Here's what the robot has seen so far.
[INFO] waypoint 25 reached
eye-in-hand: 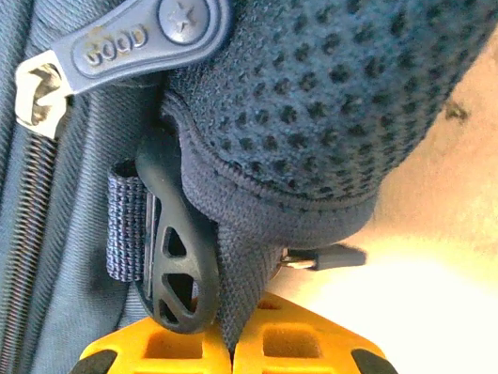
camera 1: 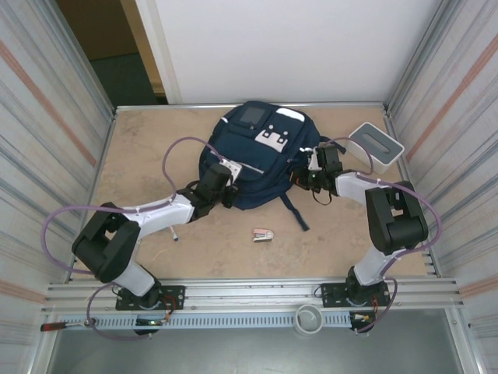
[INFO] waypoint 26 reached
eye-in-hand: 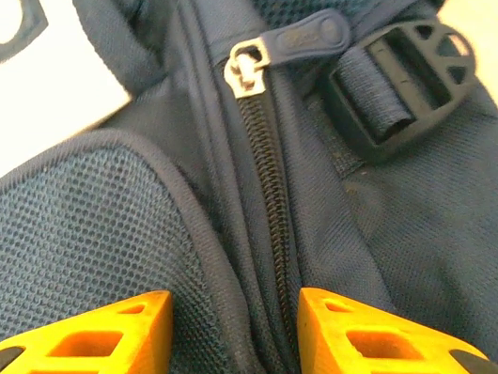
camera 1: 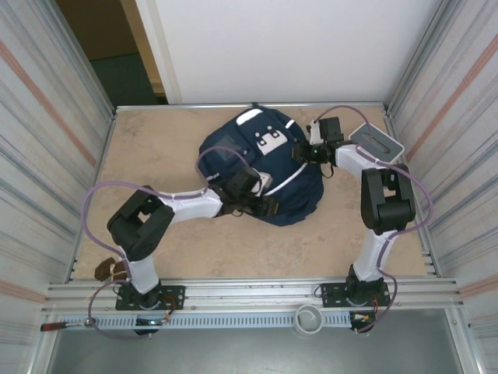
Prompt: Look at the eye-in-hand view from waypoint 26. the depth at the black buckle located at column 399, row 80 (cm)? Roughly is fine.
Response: 11 centimeters

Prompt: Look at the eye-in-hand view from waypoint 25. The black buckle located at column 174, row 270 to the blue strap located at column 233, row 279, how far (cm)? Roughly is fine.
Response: 1 centimeter

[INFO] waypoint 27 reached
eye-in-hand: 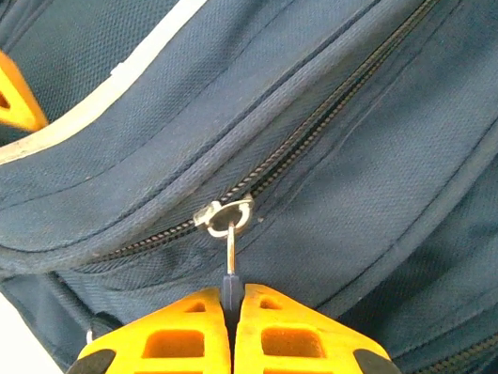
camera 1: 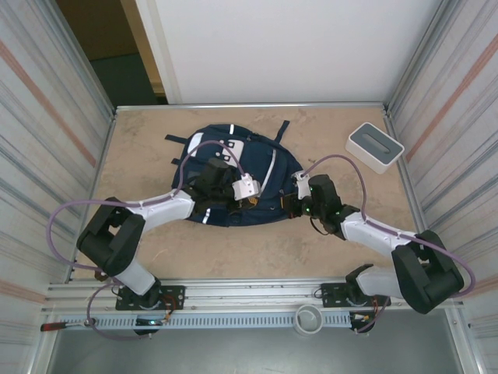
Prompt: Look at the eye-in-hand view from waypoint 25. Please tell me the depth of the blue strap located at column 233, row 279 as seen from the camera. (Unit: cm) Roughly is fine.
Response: 6 centimeters

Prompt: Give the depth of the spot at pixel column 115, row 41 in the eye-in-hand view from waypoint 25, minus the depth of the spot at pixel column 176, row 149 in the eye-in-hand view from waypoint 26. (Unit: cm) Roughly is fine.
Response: -4 centimeters

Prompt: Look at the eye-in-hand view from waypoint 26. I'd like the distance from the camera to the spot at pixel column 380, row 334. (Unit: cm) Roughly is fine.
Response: 7 centimeters

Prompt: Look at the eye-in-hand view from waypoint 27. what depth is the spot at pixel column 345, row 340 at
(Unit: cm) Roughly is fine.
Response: 7 centimeters

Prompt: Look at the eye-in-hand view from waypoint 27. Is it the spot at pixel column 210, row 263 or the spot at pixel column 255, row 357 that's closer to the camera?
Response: the spot at pixel column 255, row 357

